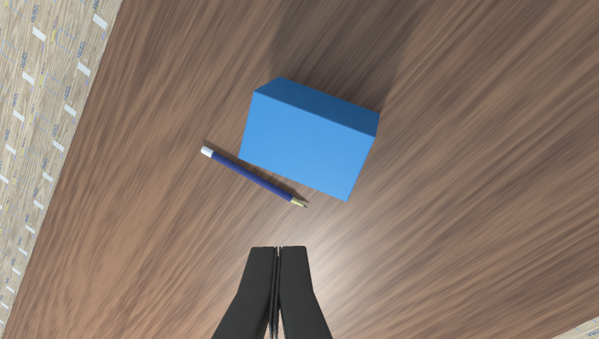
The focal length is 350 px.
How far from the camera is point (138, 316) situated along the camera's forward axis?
549 mm

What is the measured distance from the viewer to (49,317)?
0.619 m

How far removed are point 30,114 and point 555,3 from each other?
1885 mm

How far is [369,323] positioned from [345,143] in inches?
10.59

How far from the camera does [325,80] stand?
32.0cm

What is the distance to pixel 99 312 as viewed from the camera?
571 millimetres

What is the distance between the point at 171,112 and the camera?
37.7cm

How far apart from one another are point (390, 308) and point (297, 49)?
1.021 ft

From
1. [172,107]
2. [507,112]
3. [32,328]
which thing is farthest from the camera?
[32,328]

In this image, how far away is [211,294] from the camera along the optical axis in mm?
482

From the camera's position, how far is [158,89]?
36.9 cm

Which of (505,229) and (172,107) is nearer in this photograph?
(505,229)

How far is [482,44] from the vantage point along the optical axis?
27.6 centimetres

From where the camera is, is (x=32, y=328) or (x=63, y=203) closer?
(x=63, y=203)

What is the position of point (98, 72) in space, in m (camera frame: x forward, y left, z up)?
(0.380, 0.221, 0.107)

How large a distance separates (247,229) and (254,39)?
217 millimetres

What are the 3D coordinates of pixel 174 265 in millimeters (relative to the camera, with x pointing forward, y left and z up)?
(478, 173, -133)
